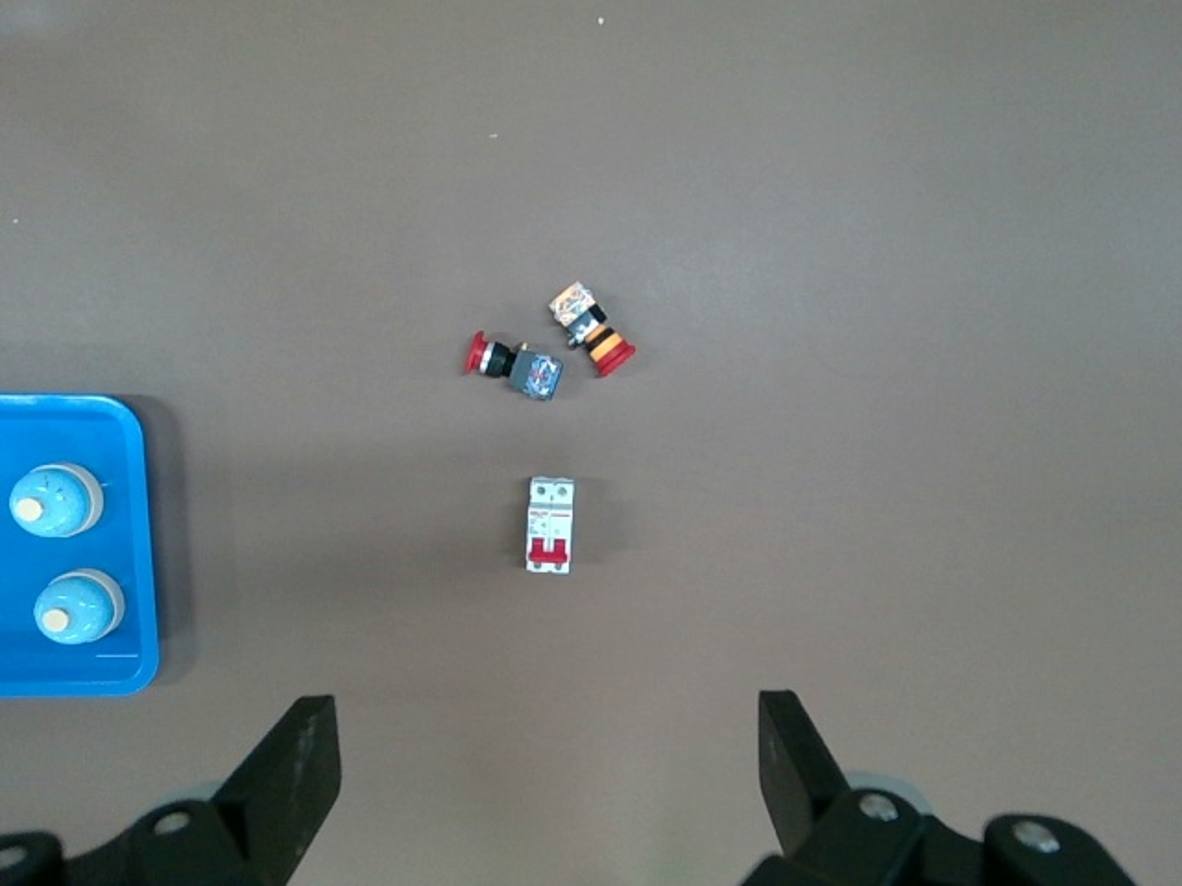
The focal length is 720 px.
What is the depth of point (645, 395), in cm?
62.7
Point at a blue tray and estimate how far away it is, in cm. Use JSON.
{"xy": [93, 432], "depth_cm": 61.3}
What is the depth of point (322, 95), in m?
0.59
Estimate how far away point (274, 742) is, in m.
0.13
